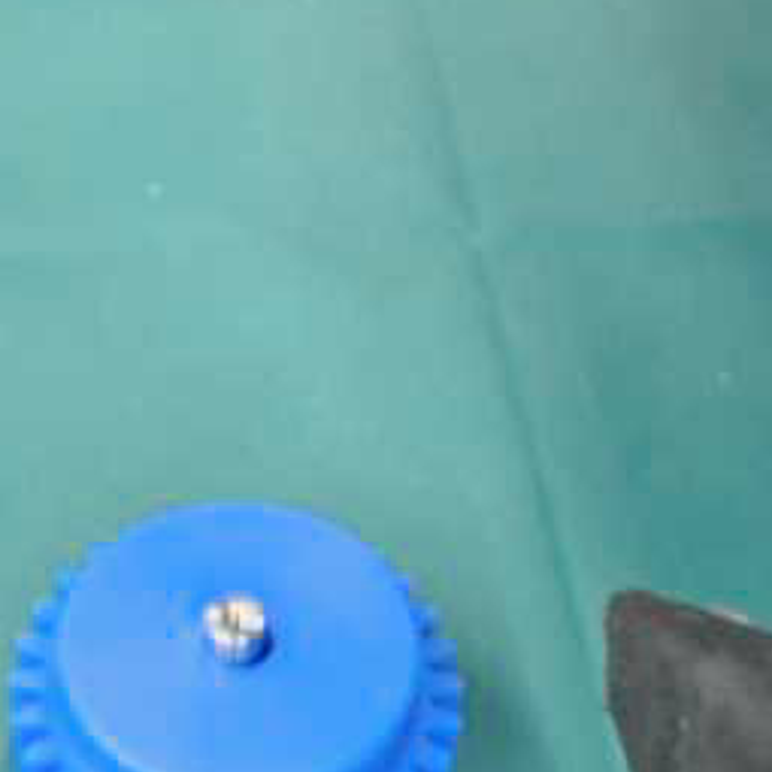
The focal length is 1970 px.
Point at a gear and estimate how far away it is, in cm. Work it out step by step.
Location: (234, 691)
Endpoints: (10, 725), (461, 725)
Size in pixels = 461 - 10 = 451 px
True size ≈ 9.0 cm
Distance from the camera = focal length × true size / size in pixels = 1970 × 9.0 / 451 = 39.3 cm
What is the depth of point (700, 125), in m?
0.576
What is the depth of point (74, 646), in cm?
38.8
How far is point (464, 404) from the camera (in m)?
0.501
